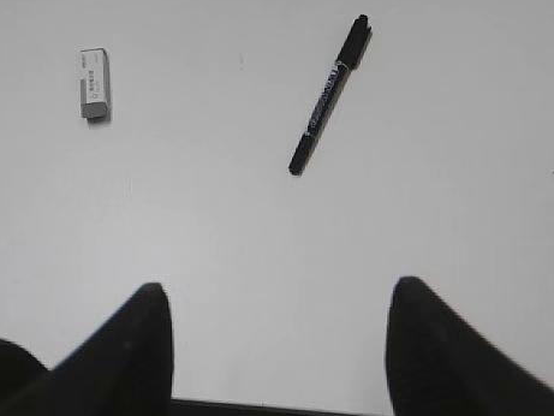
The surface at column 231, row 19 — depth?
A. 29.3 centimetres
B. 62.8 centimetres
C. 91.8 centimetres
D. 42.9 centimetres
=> D.
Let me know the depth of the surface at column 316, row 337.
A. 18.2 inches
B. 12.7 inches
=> B.
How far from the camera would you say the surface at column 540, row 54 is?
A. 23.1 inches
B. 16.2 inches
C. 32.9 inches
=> B.
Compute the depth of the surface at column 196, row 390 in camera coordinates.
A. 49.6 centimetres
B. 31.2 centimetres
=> B.
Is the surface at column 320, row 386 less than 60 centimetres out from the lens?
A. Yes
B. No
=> A.
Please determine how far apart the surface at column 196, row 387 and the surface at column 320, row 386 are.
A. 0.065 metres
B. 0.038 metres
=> A.
